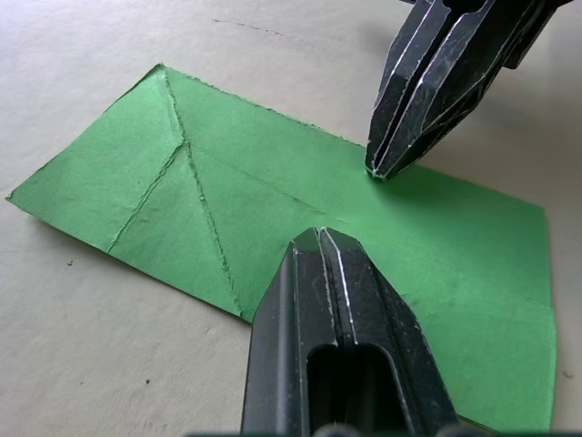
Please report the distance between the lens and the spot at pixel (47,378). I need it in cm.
It's roughly 8.4cm from the lens.

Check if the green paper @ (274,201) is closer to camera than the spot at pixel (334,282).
no

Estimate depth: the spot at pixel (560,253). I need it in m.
It's roughly 0.115m from the lens.

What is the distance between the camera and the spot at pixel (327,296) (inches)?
About 2.6in from the camera.

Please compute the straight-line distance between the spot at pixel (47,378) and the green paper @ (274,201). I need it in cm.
roughly 7.2cm

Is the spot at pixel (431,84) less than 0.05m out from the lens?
no

